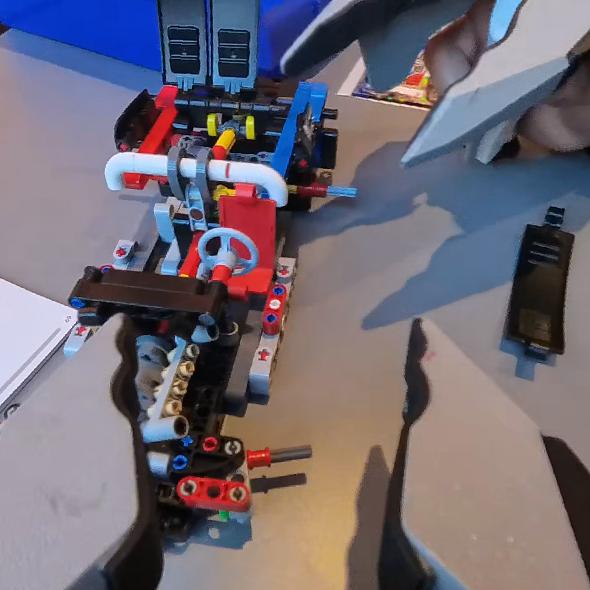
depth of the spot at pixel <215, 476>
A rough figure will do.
Close to 15 cm.
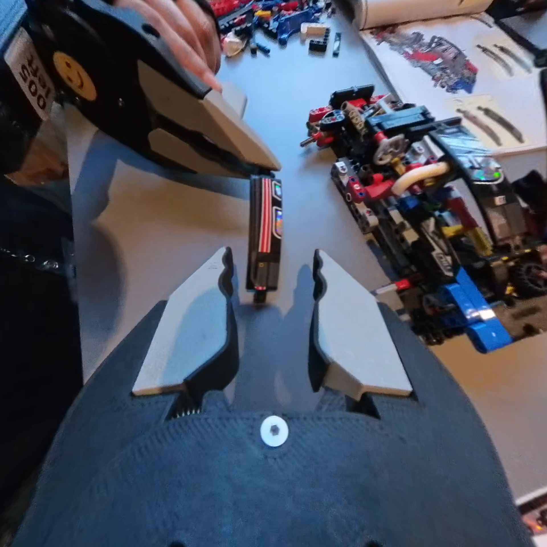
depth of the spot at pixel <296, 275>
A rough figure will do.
Close to 19 cm.
